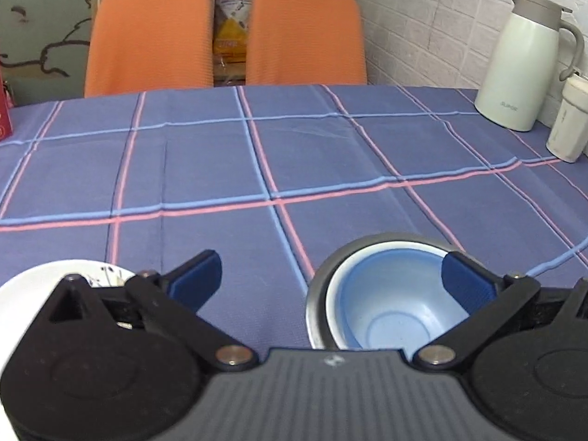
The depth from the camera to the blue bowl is 0.242 metres.
